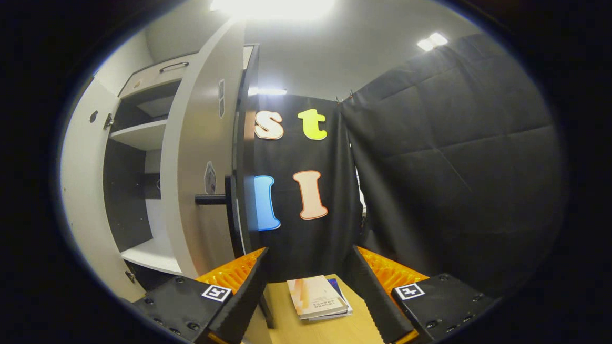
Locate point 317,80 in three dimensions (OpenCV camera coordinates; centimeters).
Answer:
(10.6, -103.6, 143.3)

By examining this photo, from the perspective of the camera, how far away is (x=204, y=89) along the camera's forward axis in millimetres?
126

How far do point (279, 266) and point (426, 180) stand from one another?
869mm

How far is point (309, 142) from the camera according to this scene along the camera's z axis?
103.5 cm

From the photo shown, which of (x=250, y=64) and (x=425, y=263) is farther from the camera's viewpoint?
(x=425, y=263)

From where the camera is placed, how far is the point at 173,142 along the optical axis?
0.300 feet

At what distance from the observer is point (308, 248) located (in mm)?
849

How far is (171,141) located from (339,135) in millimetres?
1110

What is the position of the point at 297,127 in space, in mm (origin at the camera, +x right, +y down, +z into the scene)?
(-53, -320, 1038)

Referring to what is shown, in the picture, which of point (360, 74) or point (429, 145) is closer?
point (429, 145)

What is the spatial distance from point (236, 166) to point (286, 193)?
585 millimetres

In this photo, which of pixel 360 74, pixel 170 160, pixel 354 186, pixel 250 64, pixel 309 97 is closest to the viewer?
pixel 170 160

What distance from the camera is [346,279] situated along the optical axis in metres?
0.87

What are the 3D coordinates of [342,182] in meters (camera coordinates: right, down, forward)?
(0.225, 0.073, 1.014)

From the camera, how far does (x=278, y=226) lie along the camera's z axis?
0.82m

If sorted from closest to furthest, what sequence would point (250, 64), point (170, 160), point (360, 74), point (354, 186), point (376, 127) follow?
point (170, 160)
point (250, 64)
point (376, 127)
point (354, 186)
point (360, 74)

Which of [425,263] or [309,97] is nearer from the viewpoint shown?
[425,263]

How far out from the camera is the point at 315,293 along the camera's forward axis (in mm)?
494

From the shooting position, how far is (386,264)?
96mm

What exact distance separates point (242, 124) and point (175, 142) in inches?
10.14

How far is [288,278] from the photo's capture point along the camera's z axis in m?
0.77

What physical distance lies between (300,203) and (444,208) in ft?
2.33

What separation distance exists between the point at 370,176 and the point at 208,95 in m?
0.92
